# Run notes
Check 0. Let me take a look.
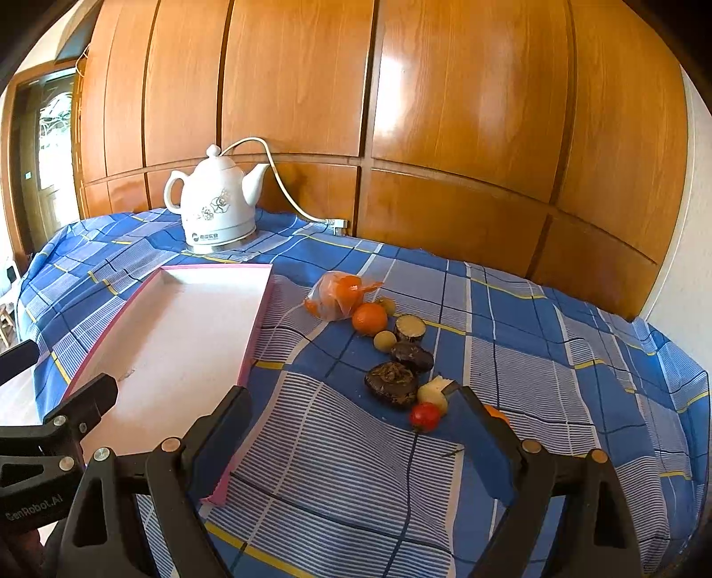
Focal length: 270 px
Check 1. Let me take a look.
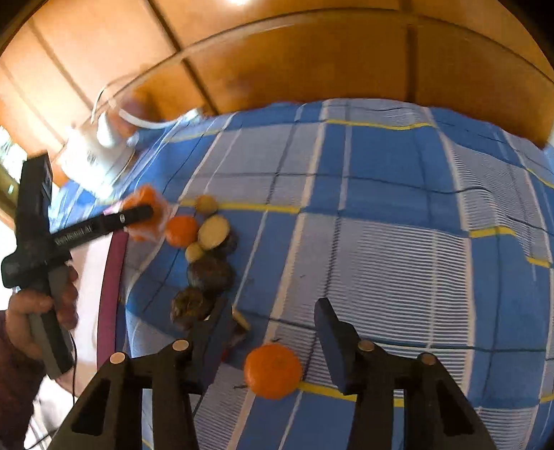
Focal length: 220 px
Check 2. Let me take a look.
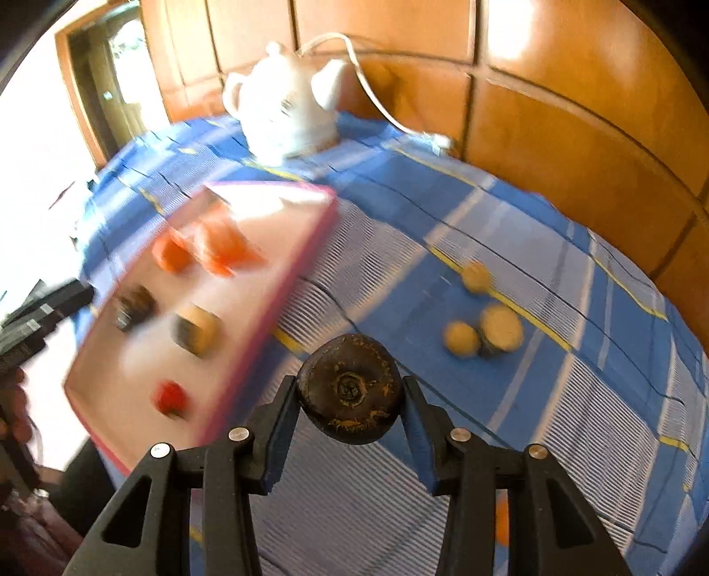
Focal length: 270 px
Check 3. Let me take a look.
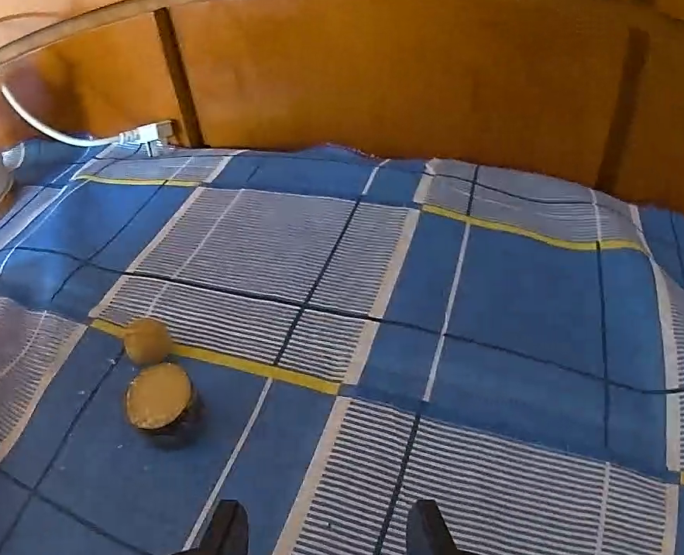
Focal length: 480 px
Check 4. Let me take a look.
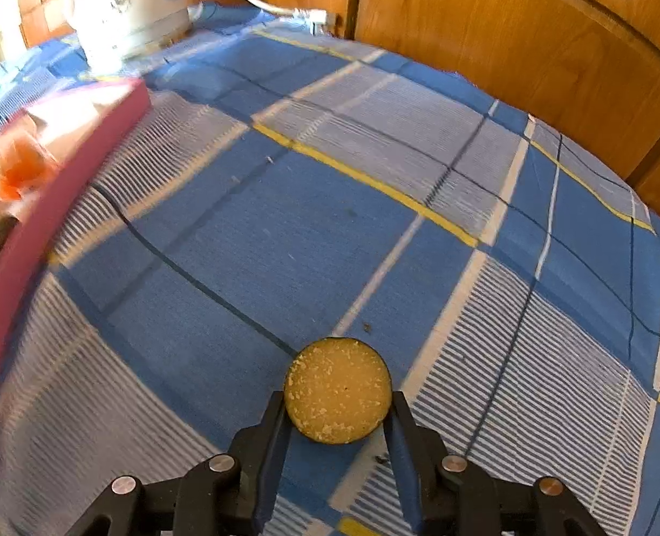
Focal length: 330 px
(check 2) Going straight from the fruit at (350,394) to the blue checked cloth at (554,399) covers 0.17 m.
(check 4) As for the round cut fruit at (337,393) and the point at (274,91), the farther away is the point at (274,91).
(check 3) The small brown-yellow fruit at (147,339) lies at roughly 0.24 m from the camera.
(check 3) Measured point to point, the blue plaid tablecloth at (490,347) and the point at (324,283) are 0.10 m apart.
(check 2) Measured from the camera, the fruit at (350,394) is 0.10 m away.
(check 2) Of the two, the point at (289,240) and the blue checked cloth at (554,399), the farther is the point at (289,240).
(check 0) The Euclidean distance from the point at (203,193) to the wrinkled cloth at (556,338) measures 0.62 m.
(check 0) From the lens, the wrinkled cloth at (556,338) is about 0.33 m away.
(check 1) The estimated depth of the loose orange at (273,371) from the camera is 0.12 m.
